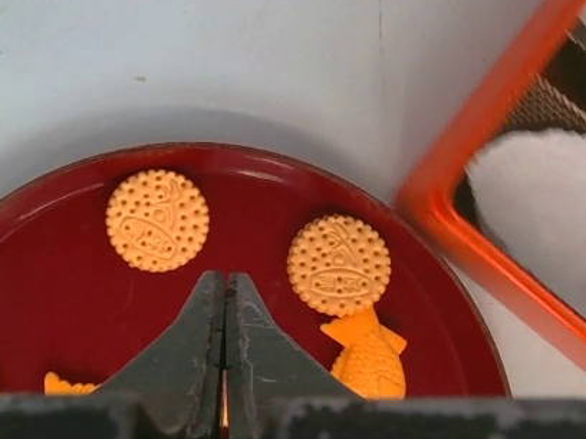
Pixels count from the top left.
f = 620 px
The plate @ column 29, row 300 stays put; if you carried the bright orange fish-shaped cookie @ column 366, row 367 there, would you move it right or left across the image?
Answer: left
With respect to the image's vertical axis, is the bright orange fish-shaped cookie @ column 366, row 367 displaced down or up from the round cookie @ column 338, row 250?
Answer: down
Pick the plate @ column 29, row 300 as your reference: is the round cookie @ column 338, row 250 to the left or to the right in the frame?
Answer: right
To put the plate @ column 29, row 300 where the orange box @ column 425, row 195 is, should it go right or left in the photo?
Answer: right
Would the round cookie @ column 338, row 250 turn out too wide for fingers spreading to 10 centimeters? Reply YES or NO.
Answer: NO
Moving the bright orange fish-shaped cookie @ column 366, row 367 toward the plate @ column 29, row 300: up or down, as seen in the picture?
Answer: up
To get to the orange box @ column 425, row 195, what vertical direction in the photo does the plate @ column 29, row 300 need to move in?
Answer: up
